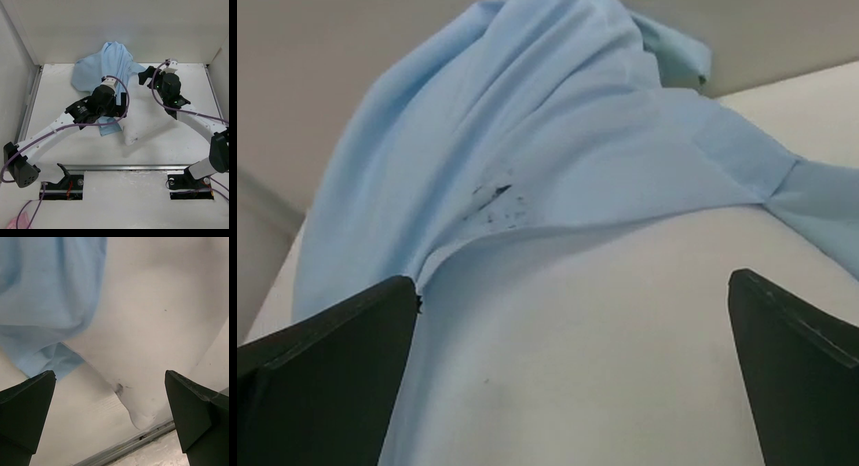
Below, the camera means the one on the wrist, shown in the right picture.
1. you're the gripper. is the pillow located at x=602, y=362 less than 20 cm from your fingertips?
no
